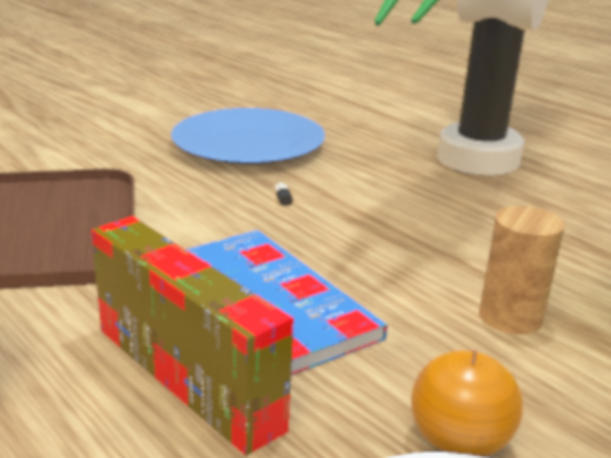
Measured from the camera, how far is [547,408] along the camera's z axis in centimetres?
56.0

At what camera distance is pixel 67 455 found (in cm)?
48.9

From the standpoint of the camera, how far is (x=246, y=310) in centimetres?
48.3

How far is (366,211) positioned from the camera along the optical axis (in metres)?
0.82

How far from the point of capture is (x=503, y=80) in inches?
34.91

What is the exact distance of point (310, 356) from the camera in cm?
58.2

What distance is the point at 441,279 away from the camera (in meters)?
0.71
